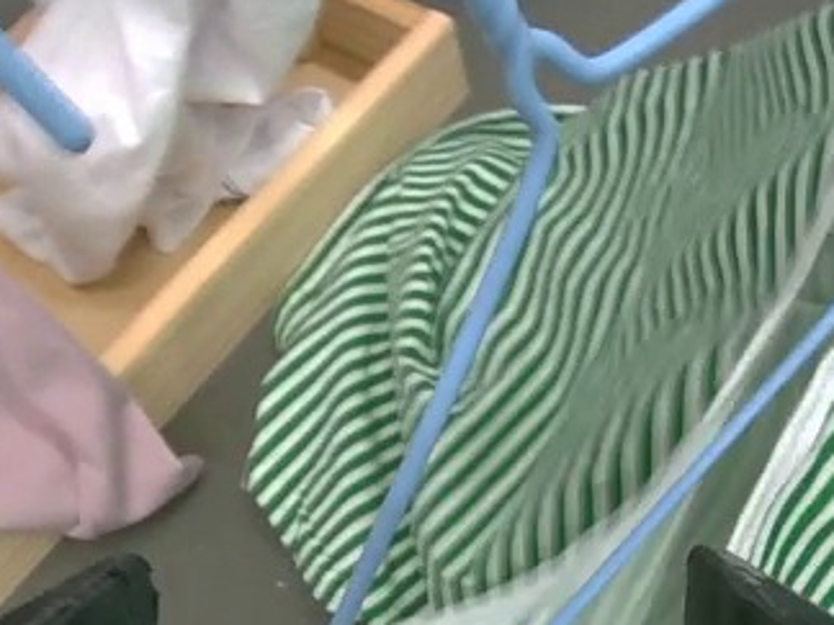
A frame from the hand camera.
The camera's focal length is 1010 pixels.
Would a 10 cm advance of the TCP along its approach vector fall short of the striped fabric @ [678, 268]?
yes
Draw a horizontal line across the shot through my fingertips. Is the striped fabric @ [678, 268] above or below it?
above
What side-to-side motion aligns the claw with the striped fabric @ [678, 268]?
10.5 cm right
